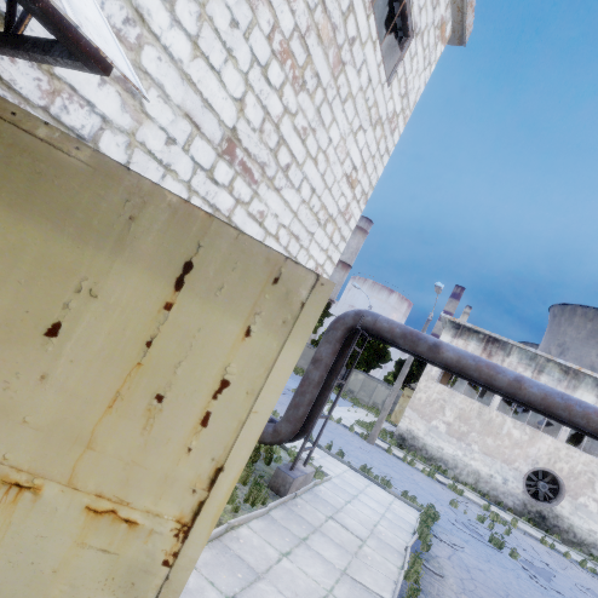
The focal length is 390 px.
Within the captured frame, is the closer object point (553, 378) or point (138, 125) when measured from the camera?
point (138, 125)

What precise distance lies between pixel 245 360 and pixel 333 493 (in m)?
11.2

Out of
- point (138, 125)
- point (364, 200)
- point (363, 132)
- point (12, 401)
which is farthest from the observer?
point (364, 200)

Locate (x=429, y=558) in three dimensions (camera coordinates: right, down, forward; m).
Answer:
(3.56, 7.14, 10.40)

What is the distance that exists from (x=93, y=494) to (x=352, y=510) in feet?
35.5

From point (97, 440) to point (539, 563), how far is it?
19901 millimetres

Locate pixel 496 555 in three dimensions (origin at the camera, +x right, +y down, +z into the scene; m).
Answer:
(7.25, 9.42, 13.93)

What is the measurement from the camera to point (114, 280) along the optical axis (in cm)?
221

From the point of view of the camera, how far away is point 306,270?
250cm

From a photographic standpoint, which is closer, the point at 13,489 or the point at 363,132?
the point at 13,489

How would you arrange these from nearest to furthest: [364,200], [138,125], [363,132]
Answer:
1. [138,125]
2. [363,132]
3. [364,200]

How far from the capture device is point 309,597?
640cm

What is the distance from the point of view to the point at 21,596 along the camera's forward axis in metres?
2.13

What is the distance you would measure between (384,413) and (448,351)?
50.7ft

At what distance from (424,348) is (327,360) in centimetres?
252

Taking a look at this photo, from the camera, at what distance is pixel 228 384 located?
7.85 feet

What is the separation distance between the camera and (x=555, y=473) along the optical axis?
22.9 m

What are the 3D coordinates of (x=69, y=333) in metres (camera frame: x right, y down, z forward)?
(-1.29, 0.20, 2.16)

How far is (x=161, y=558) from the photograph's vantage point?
7.61 ft

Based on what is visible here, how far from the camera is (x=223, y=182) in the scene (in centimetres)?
438

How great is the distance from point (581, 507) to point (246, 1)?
29590mm

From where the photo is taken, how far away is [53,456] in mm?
2157

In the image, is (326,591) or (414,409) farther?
(414,409)
